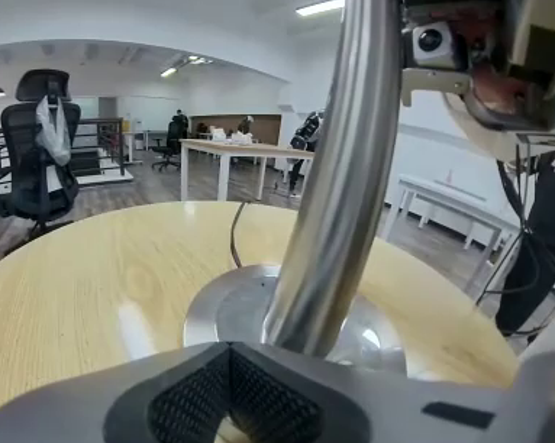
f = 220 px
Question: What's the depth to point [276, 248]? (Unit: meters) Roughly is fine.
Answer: 0.3

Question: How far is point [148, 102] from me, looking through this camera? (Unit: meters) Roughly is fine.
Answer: 4.5

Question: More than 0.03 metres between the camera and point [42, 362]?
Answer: yes

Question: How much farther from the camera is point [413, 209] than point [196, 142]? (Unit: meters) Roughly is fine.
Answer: 1.9

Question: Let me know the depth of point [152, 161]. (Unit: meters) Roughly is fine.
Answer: 4.5

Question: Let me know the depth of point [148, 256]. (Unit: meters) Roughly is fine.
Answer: 0.2

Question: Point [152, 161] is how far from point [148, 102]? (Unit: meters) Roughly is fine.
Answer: 1.6

